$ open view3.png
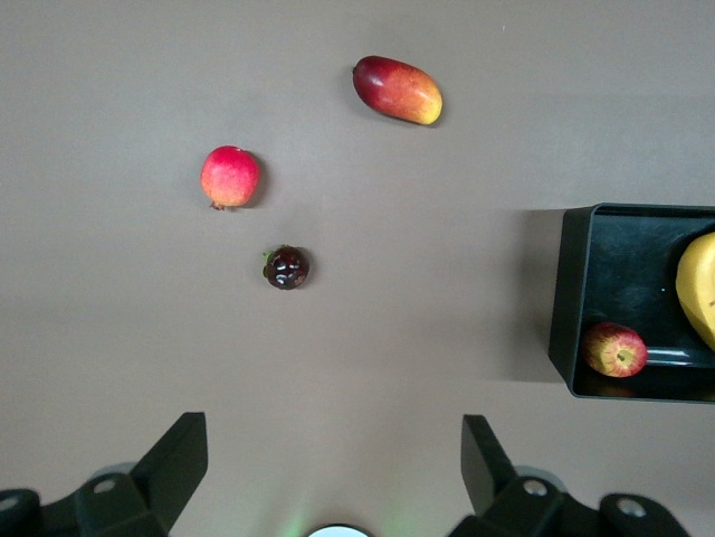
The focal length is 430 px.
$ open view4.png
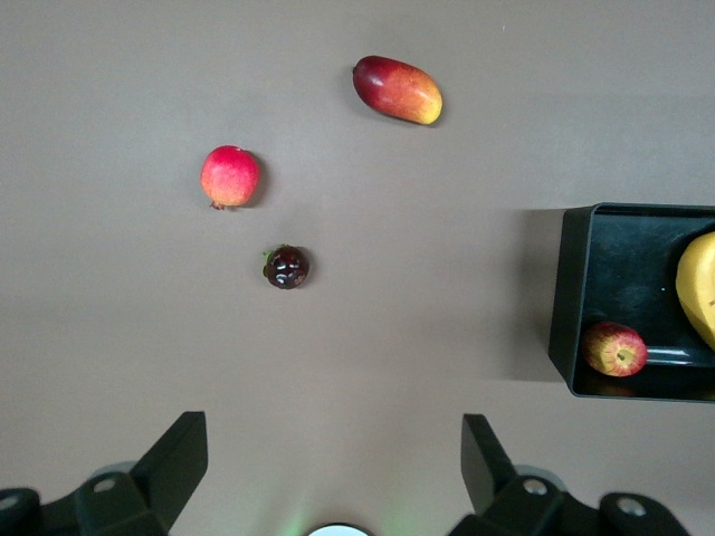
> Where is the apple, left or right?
right
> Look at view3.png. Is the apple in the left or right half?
right
